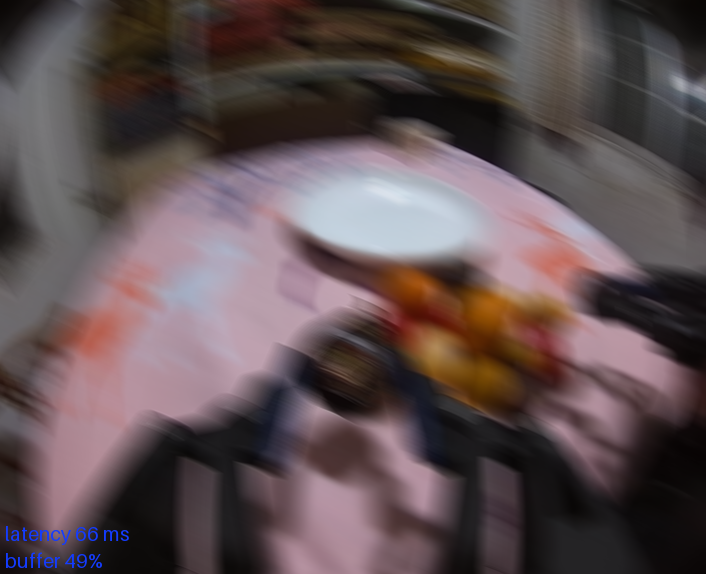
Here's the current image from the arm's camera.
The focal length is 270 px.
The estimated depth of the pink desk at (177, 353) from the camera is 20.3 centimeters.
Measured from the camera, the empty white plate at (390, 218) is 36.0 centimeters away.
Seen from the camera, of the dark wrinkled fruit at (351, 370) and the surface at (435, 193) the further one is the surface at (435, 193).
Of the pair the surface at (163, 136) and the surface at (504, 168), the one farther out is the surface at (504, 168).
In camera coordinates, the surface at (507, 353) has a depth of 18.6 centimeters.
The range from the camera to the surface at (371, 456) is 14.9 centimeters.
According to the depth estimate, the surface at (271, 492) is 12.8 centimeters from the camera.
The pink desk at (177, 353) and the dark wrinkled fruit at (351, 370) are 18.3 centimeters apart.
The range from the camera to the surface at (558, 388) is 16.8 centimeters.
